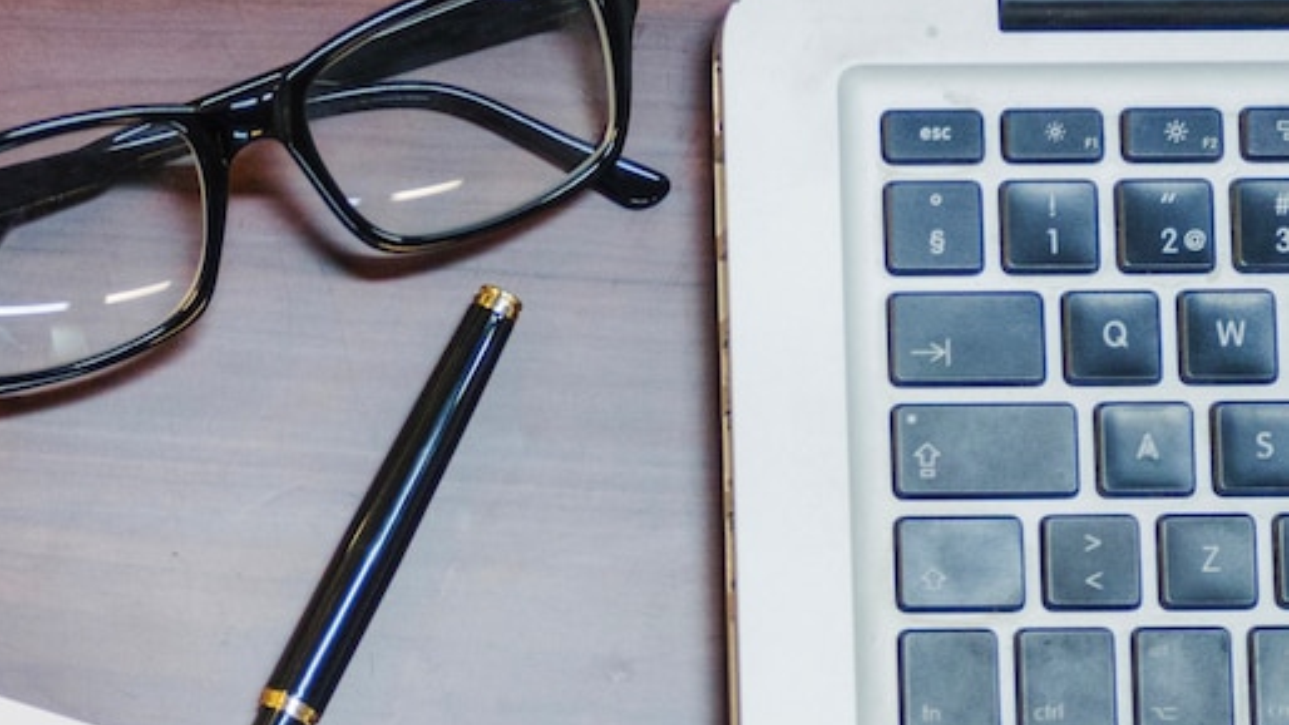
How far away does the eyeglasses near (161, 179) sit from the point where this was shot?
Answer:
Approx. 40.9 cm.
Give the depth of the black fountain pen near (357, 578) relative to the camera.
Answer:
Approx. 39.8 cm.
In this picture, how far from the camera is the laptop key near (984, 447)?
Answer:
Approx. 38.1 cm.
